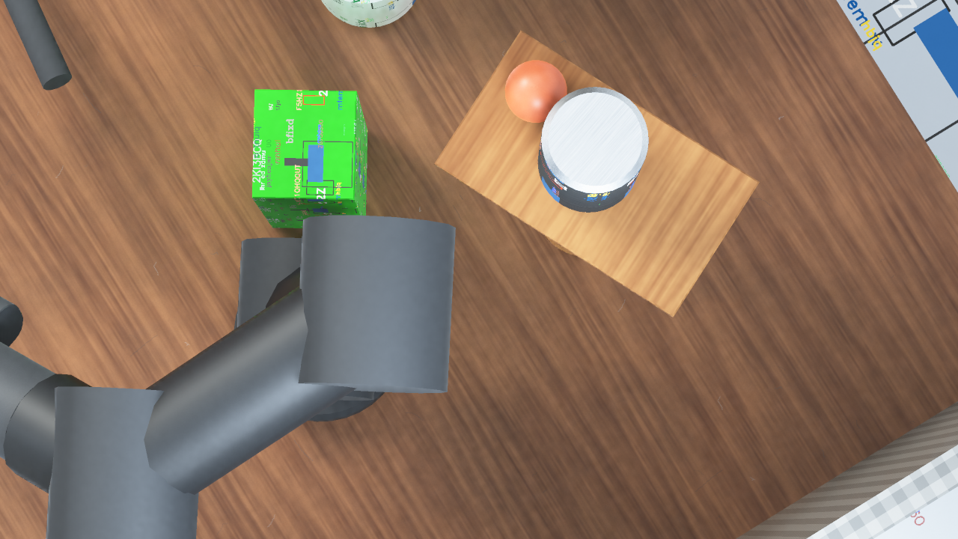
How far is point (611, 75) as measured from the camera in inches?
86.58

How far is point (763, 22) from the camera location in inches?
86.72

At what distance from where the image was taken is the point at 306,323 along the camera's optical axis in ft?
5.958

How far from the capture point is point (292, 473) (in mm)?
2175

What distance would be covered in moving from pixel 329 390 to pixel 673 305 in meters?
0.267

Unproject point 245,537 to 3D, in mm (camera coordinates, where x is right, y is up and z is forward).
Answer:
(-167, -192, 2171)

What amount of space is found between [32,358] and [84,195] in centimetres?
12.3

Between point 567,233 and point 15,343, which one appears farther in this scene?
point 15,343

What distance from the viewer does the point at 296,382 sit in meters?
1.821

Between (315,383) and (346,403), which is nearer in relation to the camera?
(315,383)

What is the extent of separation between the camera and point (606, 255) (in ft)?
6.493

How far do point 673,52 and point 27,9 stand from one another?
0.465 meters

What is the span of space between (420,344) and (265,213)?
32.1 cm

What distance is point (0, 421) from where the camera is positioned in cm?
189.3

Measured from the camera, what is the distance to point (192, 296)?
7.170 ft

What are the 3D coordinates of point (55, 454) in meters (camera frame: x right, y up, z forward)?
(-0.260, -0.113, 1.862)
